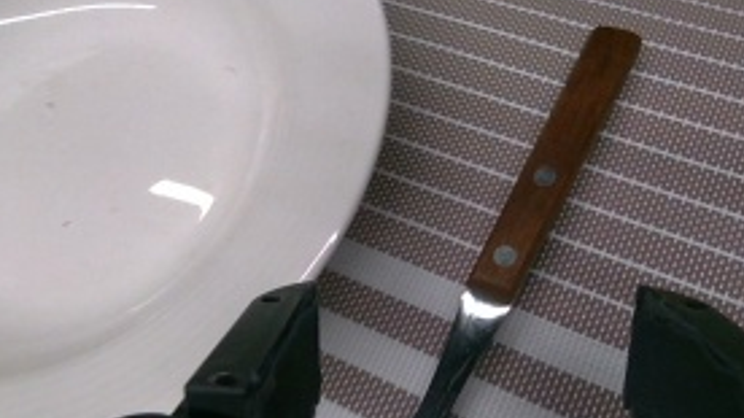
Operator: How wide is the brown wooden handle from the gripper's point of view?
Robot: The brown wooden handle is approximately 14 millimeters in width.
Operator: Camera-to-white plate range?
Robot: The estimated depth of the white plate from the camera is 200 millimeters.
